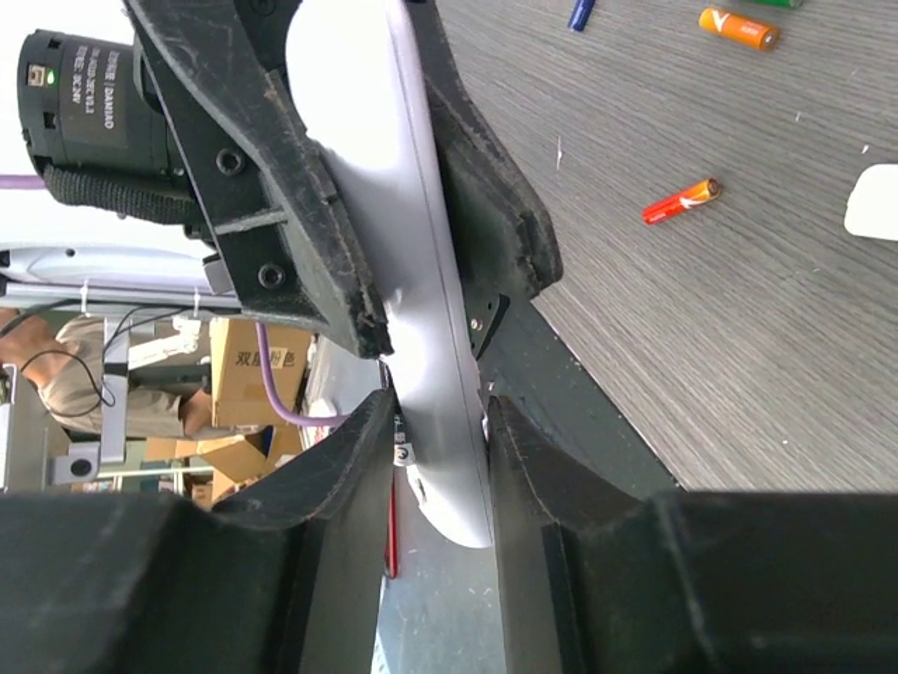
[request] How much do the fingers need to go left or right to get in line with the orange battery near (703, 193), in centimeters? Count right as positive.
[reply] +12.6
[request] After a 35 centimeters push forward along its pointing axis, is the end effector still shy of the orange battery near (703, 193)?
[reply] Nope
